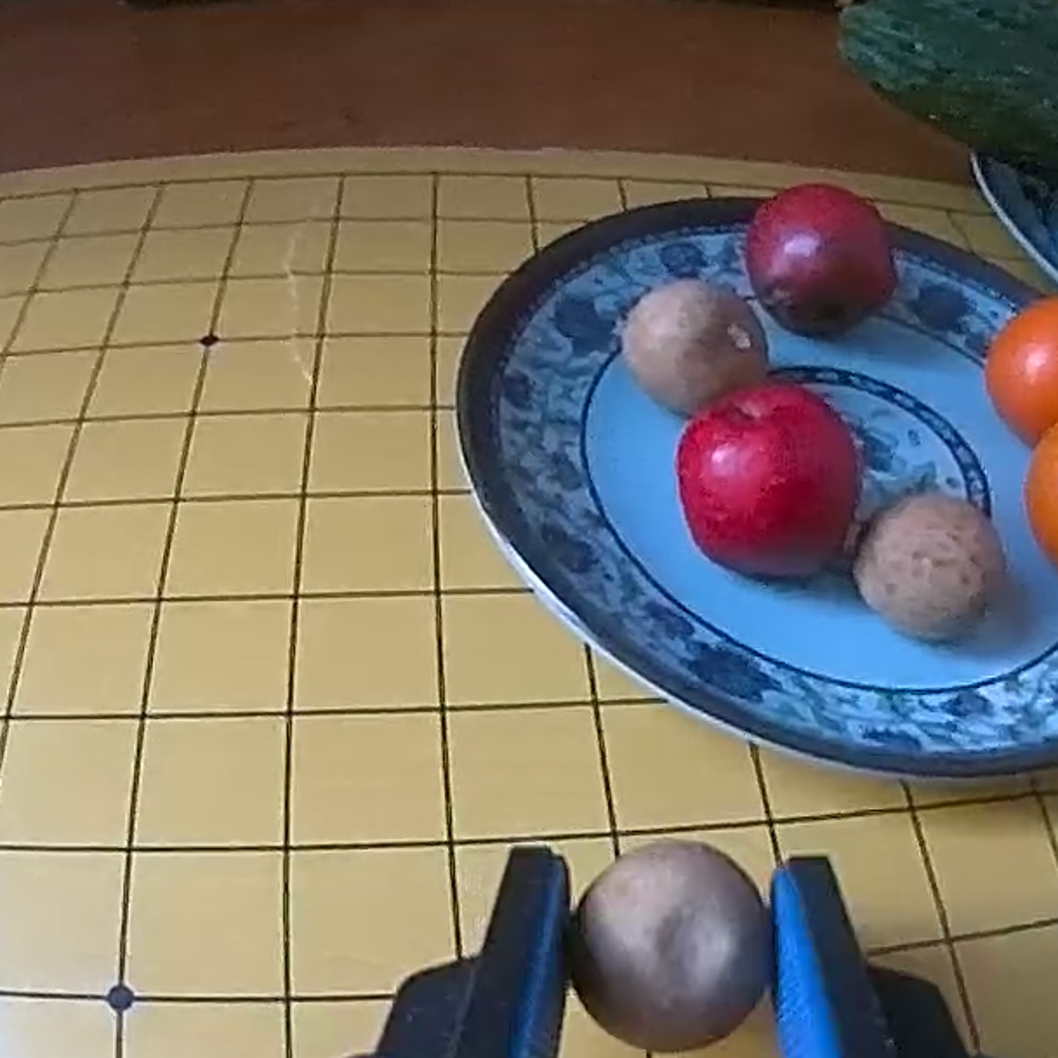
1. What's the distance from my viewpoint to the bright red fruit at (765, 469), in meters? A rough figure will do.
0.16
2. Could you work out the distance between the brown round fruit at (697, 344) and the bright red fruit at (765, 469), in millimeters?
35
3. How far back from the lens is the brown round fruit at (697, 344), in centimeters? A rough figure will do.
18
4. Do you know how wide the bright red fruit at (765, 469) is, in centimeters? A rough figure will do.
3
